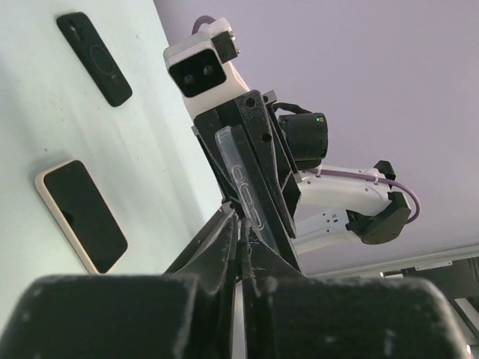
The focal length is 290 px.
i need the depth for the phone at <67, 188>
(Unit: cm) Just the number.
Answer: 35.9
Report the longest visible dimension of the phone at <67, 188>. (Unit: cm) Just the number.
Answer: 14.9
